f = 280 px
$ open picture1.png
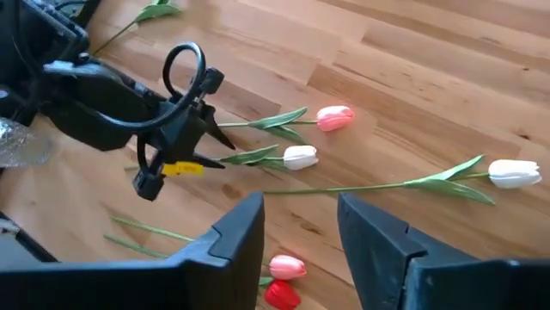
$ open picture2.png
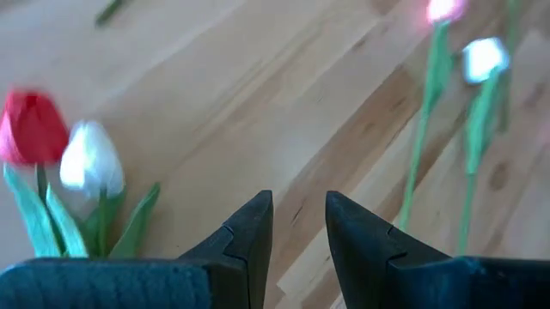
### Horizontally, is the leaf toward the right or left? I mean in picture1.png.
right

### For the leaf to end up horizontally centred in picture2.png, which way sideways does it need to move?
right

